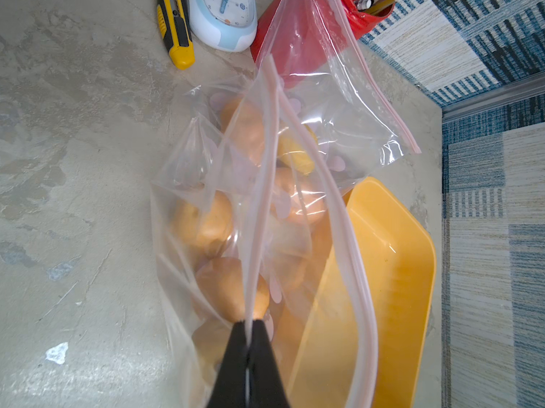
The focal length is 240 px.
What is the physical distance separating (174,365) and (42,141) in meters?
0.259

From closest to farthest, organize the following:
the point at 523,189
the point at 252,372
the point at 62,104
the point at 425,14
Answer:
the point at 252,372, the point at 62,104, the point at 425,14, the point at 523,189

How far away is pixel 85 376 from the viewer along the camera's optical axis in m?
0.220

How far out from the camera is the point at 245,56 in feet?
1.147

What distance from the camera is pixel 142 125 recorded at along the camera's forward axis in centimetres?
26.3

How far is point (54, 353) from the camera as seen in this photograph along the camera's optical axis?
0.207 meters

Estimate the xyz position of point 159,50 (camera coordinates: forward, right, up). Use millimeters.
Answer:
(280, -139, 176)

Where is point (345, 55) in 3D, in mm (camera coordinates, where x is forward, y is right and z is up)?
(280, 80, 158)

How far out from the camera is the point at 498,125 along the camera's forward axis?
671mm

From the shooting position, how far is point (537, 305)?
554 millimetres

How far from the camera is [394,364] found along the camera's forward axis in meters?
0.423

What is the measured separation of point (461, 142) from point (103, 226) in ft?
2.852

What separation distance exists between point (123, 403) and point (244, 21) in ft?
1.449

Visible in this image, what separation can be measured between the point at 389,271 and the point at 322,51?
1.311ft

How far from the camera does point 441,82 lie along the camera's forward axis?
65.2 centimetres

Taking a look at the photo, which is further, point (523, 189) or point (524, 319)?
point (523, 189)

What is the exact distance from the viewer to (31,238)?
20.1 centimetres

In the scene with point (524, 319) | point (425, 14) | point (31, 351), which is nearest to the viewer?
point (31, 351)

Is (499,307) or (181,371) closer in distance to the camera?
(181,371)

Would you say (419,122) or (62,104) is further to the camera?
(419,122)

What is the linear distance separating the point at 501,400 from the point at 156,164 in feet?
2.589

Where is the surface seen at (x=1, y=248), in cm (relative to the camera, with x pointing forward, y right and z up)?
(19.0, -23.7, -3.7)
